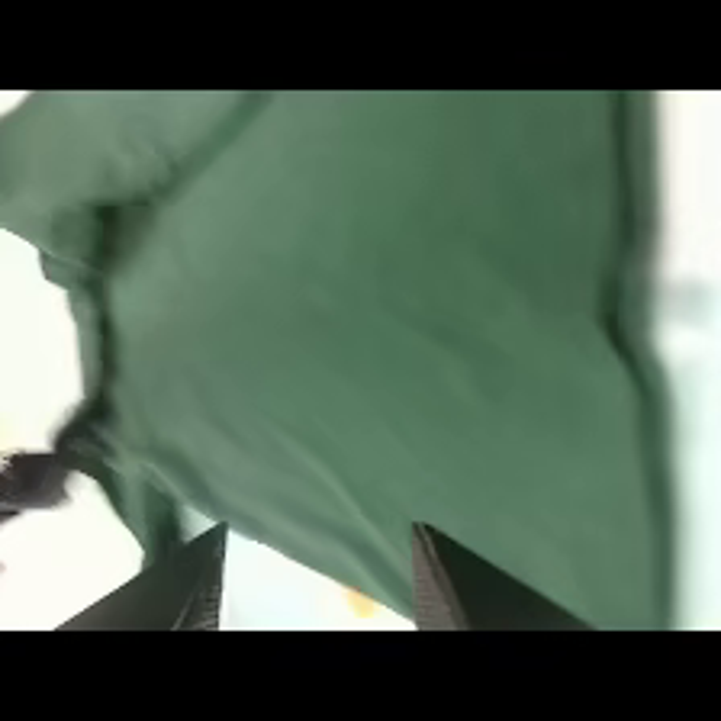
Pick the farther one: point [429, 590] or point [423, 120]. point [423, 120]
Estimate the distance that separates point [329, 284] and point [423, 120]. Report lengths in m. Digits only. 0.096
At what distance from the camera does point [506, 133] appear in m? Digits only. 0.239
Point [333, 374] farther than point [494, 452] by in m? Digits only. 0.077
